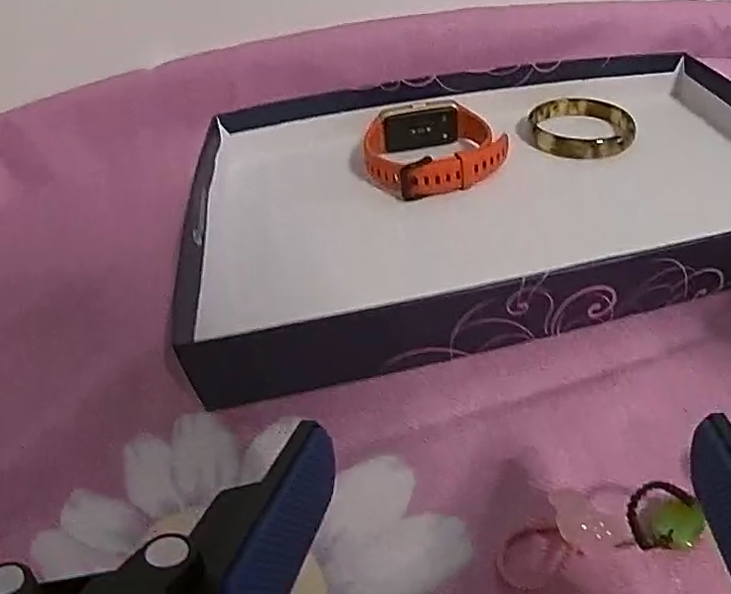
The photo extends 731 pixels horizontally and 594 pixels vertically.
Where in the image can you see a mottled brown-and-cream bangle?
[583, 127]

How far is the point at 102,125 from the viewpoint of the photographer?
39.3cm

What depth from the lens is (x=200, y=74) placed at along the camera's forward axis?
388 mm

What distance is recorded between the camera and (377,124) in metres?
0.312

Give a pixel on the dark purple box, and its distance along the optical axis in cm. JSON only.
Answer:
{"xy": [526, 311], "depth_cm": 20.0}

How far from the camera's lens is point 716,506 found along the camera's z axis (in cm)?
9.1

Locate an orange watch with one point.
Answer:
(432, 147)

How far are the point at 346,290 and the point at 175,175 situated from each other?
167mm

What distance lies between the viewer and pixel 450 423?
0.626ft

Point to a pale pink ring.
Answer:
(531, 555)

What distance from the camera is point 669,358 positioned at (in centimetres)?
19.4

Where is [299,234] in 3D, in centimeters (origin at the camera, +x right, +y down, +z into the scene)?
(-3.1, -2.8, 27.9)

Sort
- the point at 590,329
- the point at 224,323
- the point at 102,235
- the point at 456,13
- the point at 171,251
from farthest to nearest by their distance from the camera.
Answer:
the point at 456,13
the point at 102,235
the point at 171,251
the point at 224,323
the point at 590,329

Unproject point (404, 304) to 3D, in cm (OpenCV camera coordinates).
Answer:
(1.2, 0.2, 19.0)

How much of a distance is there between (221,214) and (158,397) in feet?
0.363

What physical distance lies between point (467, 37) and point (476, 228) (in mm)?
195

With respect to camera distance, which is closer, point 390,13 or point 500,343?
point 500,343

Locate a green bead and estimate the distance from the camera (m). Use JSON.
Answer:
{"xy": [670, 520], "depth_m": 0.143}

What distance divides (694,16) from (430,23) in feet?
0.705

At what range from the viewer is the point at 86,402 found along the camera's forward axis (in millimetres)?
219

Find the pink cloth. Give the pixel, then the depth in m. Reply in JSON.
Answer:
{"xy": [9, 242], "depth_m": 0.327}

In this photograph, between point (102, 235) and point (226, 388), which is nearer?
point (226, 388)

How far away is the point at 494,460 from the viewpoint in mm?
178
